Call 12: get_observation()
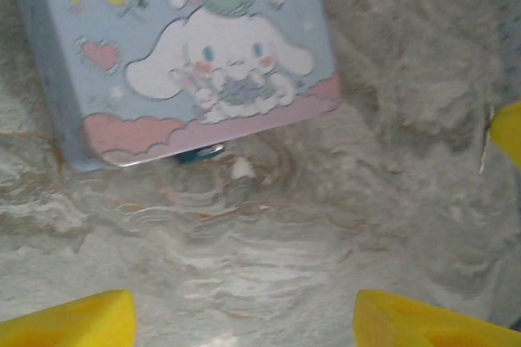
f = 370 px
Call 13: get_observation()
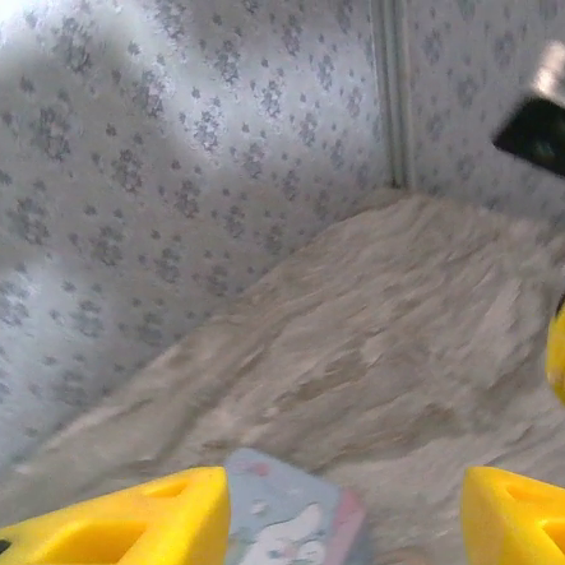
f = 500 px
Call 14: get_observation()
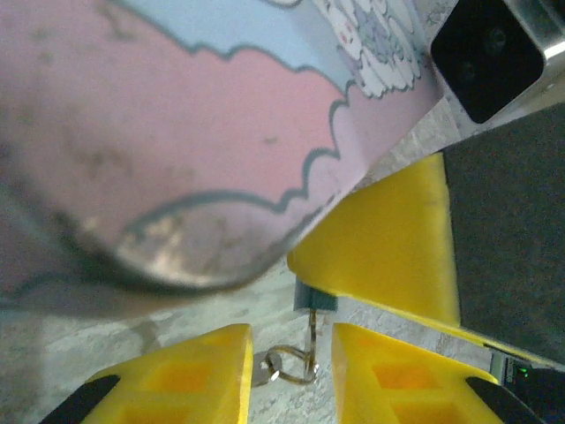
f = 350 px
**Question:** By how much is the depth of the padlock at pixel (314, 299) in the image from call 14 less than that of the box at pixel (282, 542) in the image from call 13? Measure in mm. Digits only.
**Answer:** 280

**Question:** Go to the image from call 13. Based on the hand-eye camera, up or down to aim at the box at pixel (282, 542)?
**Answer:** down

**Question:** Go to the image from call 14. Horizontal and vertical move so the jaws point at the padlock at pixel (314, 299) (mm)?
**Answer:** right 5; up 14

